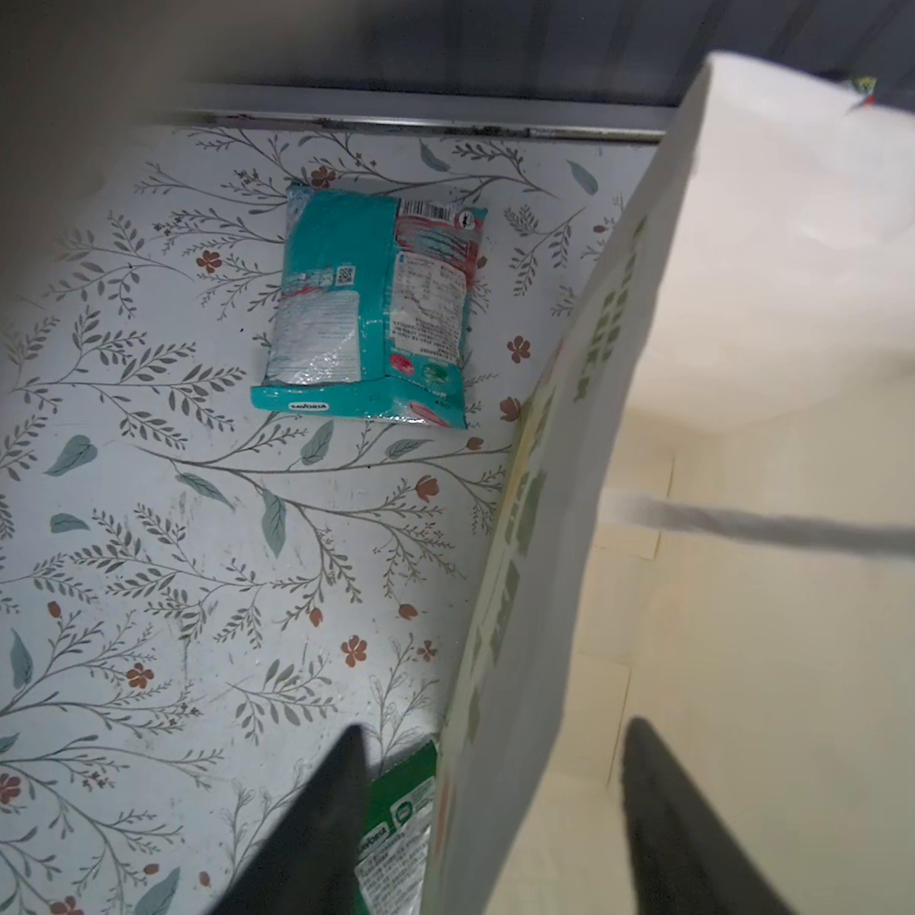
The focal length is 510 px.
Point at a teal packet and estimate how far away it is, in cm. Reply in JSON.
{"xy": [368, 345], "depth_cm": 30.6}
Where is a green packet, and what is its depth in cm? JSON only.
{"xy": [404, 792], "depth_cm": 29.7}
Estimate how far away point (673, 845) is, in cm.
6.6
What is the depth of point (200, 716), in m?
0.31
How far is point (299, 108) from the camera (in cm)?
36.6
